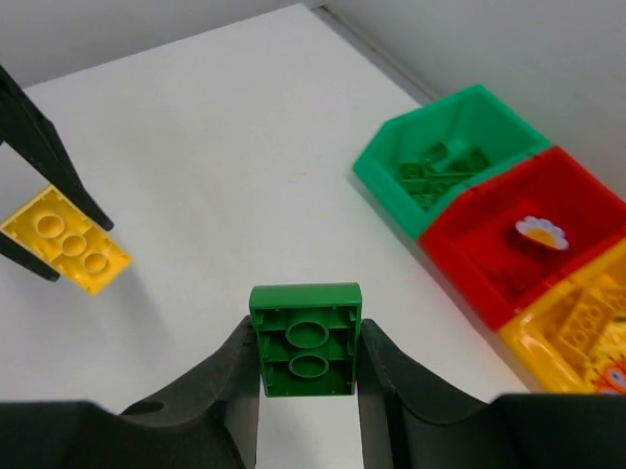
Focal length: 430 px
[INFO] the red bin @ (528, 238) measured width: 11.7 cm
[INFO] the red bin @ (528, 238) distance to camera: 44.4 cm
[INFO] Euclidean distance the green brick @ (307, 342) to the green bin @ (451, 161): 46.4 cm
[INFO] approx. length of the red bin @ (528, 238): 18.2 cm
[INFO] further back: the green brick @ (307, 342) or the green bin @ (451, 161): the green bin
